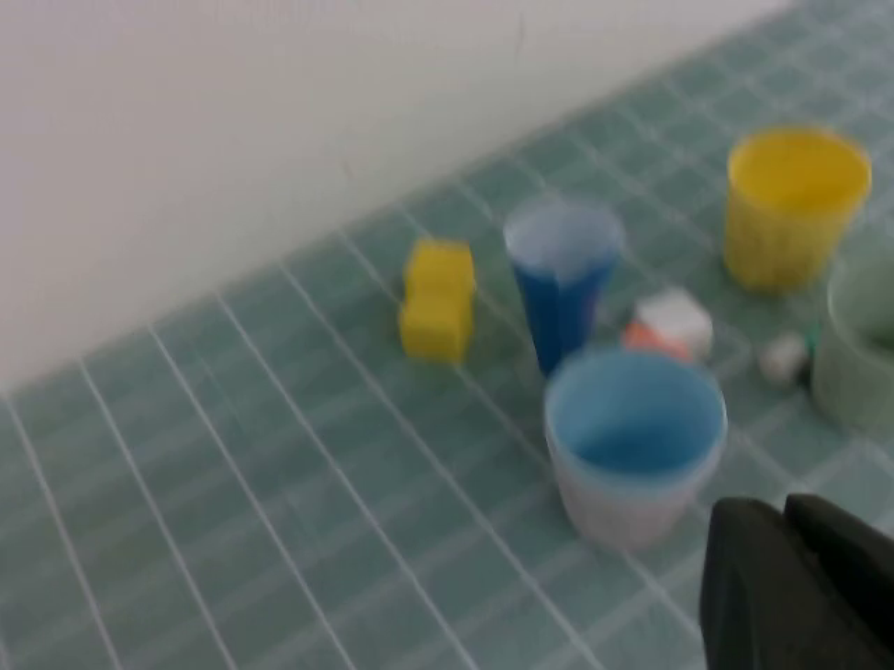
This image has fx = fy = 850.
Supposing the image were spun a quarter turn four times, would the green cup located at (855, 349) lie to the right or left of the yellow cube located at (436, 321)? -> right
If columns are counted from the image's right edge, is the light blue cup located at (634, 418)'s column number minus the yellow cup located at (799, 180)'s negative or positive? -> positive
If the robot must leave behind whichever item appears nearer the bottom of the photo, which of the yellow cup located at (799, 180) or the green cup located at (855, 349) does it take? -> the yellow cup
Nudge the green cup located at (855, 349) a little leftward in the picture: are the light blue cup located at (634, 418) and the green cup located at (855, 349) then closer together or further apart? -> closer together
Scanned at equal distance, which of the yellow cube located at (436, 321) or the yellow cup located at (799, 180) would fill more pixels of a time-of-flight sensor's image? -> the yellow cup
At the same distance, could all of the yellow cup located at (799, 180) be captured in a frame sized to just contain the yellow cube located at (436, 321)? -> no
